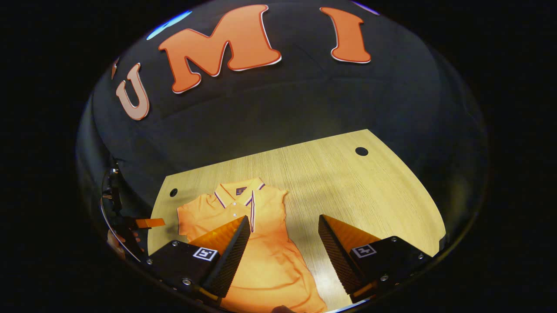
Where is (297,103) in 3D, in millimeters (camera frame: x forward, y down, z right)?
(426, -212, 60)

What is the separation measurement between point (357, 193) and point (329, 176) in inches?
4.47

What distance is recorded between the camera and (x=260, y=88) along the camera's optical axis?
1.198 ft

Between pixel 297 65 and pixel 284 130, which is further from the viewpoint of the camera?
pixel 284 130

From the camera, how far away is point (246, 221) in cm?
13.3

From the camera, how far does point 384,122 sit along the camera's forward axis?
0.518 meters

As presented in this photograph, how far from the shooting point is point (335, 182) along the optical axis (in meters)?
0.400

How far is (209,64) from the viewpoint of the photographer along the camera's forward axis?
0.867ft

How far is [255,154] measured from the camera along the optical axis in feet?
1.939

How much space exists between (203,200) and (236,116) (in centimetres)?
35.7

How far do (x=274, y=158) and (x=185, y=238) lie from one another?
48.4cm

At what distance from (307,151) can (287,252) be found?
411 millimetres

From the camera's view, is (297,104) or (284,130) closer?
(297,104)

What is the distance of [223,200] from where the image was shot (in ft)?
1.380

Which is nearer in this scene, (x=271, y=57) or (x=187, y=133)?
(x=271, y=57)

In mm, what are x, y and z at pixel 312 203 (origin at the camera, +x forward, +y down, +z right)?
(360, 137, 90)

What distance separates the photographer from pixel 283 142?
0.565 m
